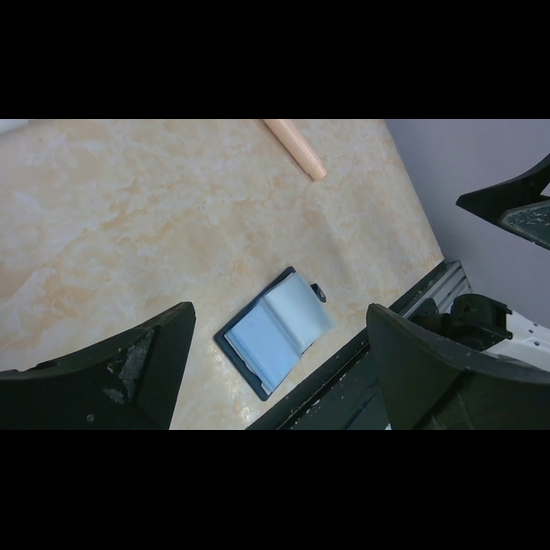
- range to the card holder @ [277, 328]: 0.390 meters.
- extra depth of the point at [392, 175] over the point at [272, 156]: 0.207 meters.
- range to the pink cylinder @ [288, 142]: 0.473 meters.
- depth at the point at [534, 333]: 0.452 meters.
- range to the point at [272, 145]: 0.479 meters.
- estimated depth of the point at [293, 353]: 0.398 meters.
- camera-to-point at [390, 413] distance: 0.116 meters.
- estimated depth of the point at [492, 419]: 0.060 meters.
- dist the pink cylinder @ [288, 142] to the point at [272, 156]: 0.033 meters.
